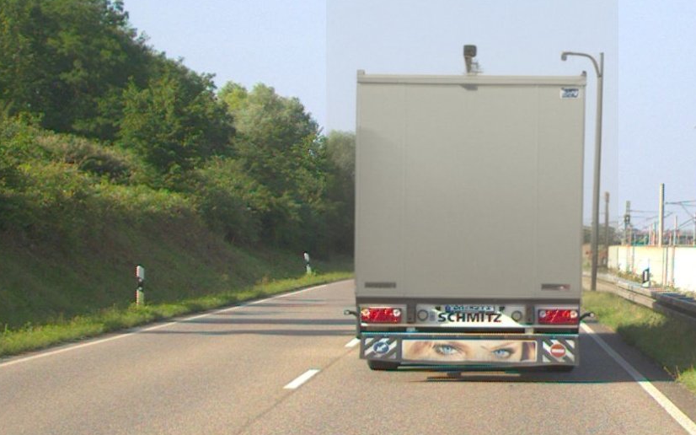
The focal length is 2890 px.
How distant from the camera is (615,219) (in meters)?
29.6

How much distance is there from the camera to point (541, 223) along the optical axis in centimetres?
2990

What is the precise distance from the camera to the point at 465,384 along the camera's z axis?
28864mm

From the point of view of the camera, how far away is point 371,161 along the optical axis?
96.9 feet

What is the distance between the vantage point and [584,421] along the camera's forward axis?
2349 centimetres

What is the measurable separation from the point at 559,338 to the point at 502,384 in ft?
4.11

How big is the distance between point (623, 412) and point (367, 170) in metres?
5.82

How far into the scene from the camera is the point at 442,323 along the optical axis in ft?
98.5

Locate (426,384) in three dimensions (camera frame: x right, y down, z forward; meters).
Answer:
(0.79, 1.67, 28.94)

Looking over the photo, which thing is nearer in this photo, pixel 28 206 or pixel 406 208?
pixel 406 208

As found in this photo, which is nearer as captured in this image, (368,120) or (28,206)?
(368,120)

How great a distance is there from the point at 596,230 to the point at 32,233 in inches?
1432

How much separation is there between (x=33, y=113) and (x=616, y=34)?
3700cm

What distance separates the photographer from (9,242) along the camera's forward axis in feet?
197

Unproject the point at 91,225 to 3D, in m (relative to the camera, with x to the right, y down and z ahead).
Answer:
(-6.24, 0.19, 70.95)

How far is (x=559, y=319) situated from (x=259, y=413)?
658 centimetres

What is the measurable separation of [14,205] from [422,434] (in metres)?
42.2

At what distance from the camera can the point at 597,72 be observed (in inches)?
1173

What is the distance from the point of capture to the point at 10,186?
5891 centimetres

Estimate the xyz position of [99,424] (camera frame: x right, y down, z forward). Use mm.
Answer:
(-1939, 1610, 22744)
